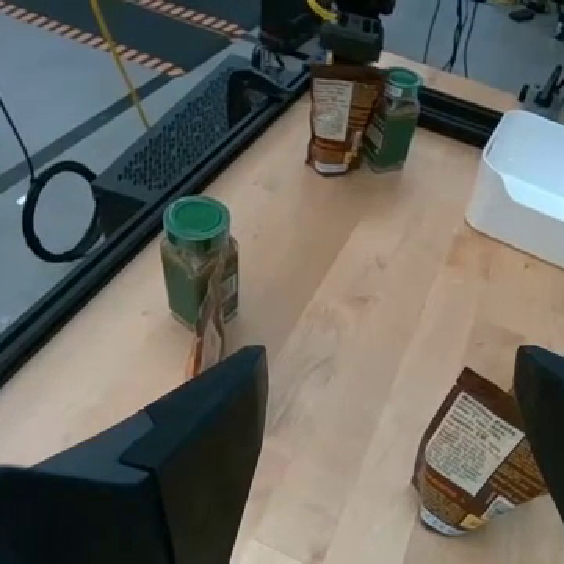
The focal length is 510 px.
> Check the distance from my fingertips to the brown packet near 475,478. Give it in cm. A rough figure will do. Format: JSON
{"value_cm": 22}
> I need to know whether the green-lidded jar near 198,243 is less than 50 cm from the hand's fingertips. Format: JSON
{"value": true}
